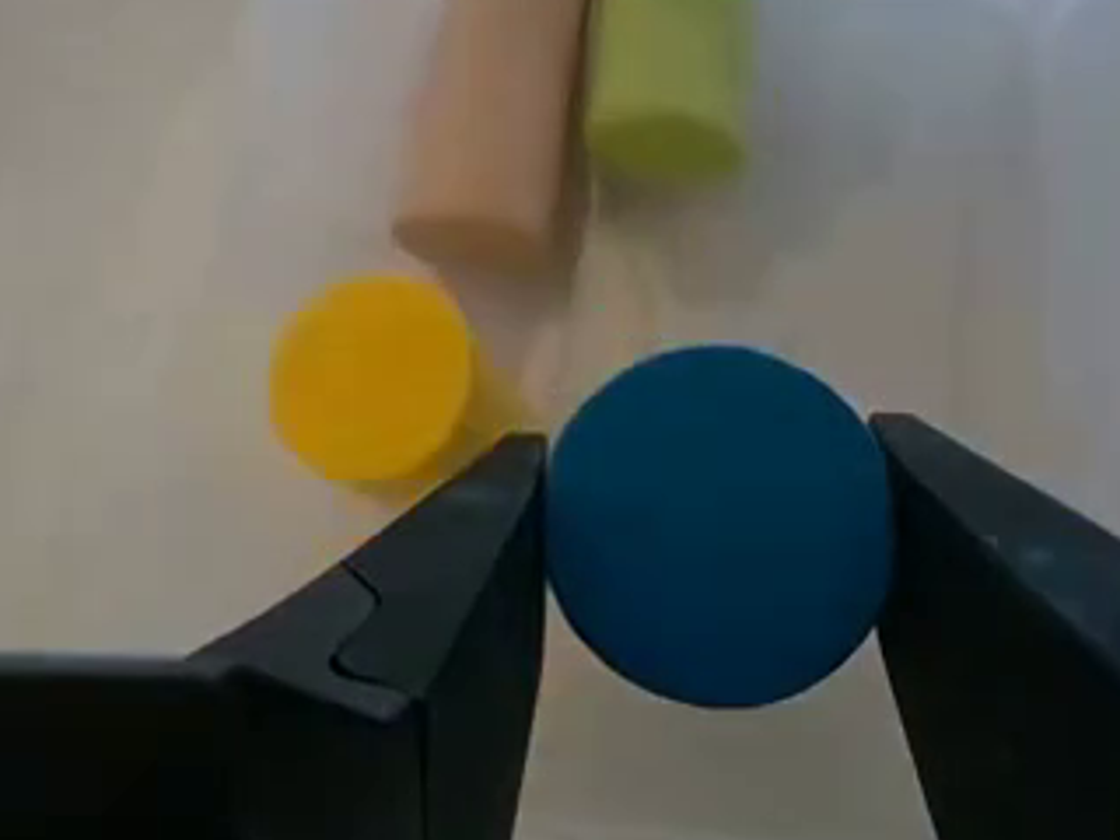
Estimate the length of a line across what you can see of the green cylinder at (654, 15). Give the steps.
Actual span ≈ 2.8 cm
Opposite edges: (597, 10), (750, 24)
Apparent span = √((750 − 597)² + (24 − 10)²) = 154 px
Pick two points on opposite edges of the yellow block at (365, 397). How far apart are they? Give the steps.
Actual span ≈ 2.7 cm
Opposite edges: (291, 447), (466, 331)
Apparent span = √((466 − 291)² + (447 − 331)²) = 210 px
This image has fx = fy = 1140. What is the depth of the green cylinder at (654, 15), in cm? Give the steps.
Depth = focal length × actual span ÷ apparent span = 1140 × 2.8 ÷ 154 = 20.7 cm
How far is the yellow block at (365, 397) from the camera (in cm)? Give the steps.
Depth = focal length × actual span ÷ apparent span = 1140 × 2.7 ÷ 210 = 14.7 cm
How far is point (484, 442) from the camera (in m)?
0.156
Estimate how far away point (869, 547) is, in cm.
8.6
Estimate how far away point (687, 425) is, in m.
0.089
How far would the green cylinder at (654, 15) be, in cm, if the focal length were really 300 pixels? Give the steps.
Depth = focal length × actual span ÷ apparent span = 300 × 2.8 ÷ 154 = 5.5 cm
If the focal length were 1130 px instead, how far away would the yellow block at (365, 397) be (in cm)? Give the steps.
Depth = focal length × actual span ÷ apparent span = 1130 × 2.7 ÷ 210 = 14.5 cm
